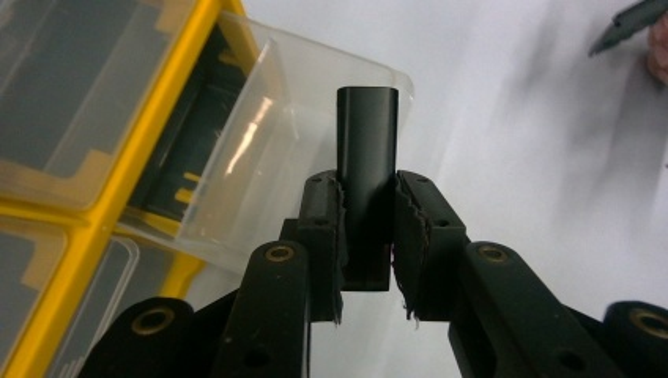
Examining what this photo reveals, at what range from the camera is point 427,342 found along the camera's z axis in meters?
0.237

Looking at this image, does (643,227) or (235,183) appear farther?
(643,227)

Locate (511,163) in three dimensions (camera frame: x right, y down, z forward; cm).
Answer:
(13.7, -2.0, 26.3)

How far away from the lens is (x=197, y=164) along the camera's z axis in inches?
9.85

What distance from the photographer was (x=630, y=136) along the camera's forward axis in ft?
0.869

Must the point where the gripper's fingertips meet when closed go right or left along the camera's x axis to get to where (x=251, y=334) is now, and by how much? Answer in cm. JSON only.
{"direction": "left", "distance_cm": 2.2}

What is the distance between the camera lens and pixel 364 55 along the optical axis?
0.937ft

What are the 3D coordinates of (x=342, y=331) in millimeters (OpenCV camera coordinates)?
(6, 100, 239)

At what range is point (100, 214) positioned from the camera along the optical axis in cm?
14.1

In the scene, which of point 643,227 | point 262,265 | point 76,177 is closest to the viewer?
point 262,265

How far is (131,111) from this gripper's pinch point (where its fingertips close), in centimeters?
11.3

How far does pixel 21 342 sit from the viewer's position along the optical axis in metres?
0.129

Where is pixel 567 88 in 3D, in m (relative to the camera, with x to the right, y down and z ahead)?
(0.189, -0.081, 0.274)

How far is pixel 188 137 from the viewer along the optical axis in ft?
0.830

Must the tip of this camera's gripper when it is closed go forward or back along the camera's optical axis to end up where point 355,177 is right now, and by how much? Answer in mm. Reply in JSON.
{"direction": "back", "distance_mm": 22}

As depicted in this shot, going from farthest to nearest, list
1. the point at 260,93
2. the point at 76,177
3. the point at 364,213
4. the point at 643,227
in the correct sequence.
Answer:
the point at 643,227 → the point at 260,93 → the point at 76,177 → the point at 364,213

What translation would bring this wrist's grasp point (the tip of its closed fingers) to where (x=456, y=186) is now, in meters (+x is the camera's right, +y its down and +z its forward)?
(0.083, -0.010, 0.147)

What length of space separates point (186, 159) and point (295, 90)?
0.096m

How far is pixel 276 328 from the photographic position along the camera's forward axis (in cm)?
5.1

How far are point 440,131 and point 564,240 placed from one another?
12.1 cm

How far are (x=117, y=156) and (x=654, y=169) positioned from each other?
35.6 centimetres

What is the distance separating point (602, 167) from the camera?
0.261 metres

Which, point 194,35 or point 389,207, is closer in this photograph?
point 389,207

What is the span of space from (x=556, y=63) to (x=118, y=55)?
0.311 meters

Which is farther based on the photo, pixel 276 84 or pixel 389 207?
pixel 276 84

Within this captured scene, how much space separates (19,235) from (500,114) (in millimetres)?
299

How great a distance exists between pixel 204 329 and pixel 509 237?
0.800 ft
